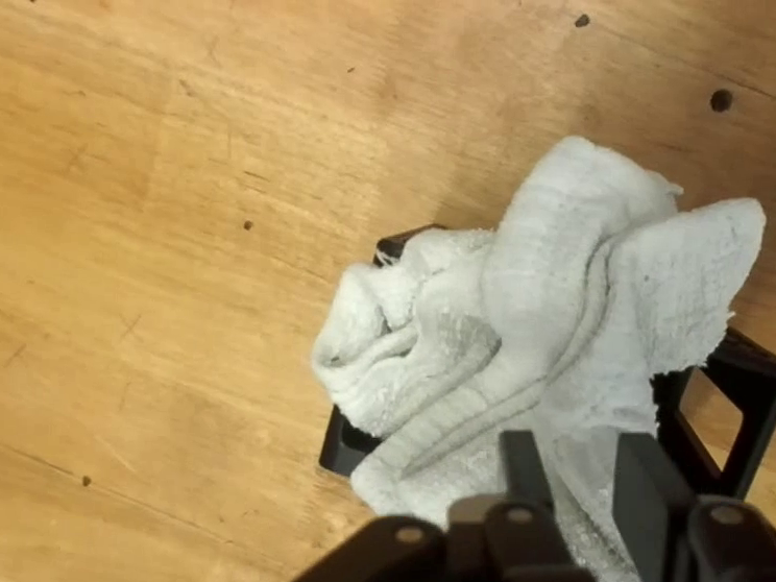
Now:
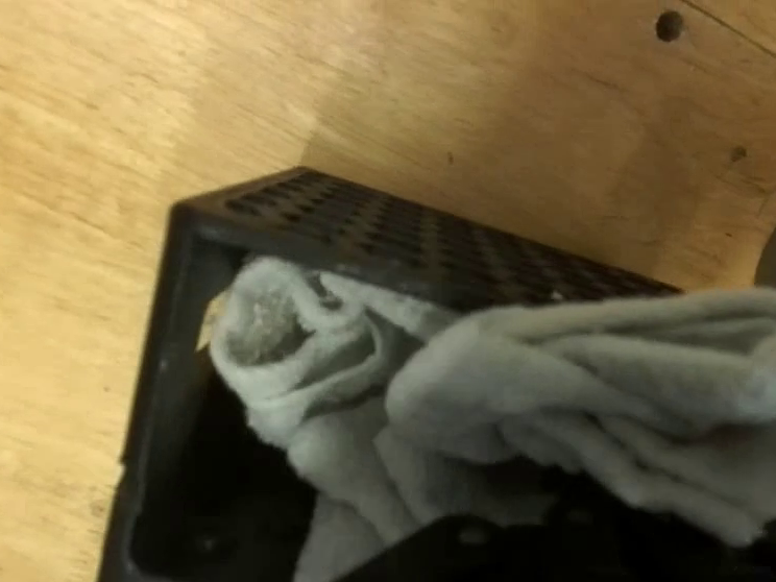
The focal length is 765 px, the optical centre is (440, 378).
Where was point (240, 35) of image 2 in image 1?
[409, 142]
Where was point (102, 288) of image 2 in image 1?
[323, 317]
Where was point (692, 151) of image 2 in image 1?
[747, 191]
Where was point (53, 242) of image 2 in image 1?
[293, 288]
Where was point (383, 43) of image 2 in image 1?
[506, 136]
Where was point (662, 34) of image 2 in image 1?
[716, 107]
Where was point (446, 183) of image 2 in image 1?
hidden
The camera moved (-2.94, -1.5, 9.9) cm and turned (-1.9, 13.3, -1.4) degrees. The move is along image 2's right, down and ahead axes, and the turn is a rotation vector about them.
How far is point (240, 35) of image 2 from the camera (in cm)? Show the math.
Match in image 1: (409, 142)
Lens distortion: small
Corrected for the turn = (409, 142) rotated by (1.9, -13.3, 1.4) degrees = (231, 102)
Disparity in y = 102 - 35 = 67 px
Pixels from centre = 102 - 378 = -276 px
Depth = (focal length · move down - pixels from centre · move ahead) / disparity = (765 · (-1.5) - (-276) · 9.9) / 67 = (-1147.5 - (-2732.4)) / 67 = 1584.9 / 67 = 23.7 cm
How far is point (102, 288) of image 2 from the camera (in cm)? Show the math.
Match in image 1: (323, 317)
Lens distortion: small
Corrected for the turn = (323, 317) rotated by (1.9, -13.3, 1.4) degrees = (132, 281)
Disparity in x = 132 - 102 = 30 px
Pixels from centre = 132 - 440 = -308 px
Depth = (focal length · move right - pixels from centre · move ahead) / disparity = (765 · (-2.94) - (-308) · 9.9) / 30 = (-2249.1 - (-3049.2)) / 30 = 800.1 / 30 = 26.7 cm
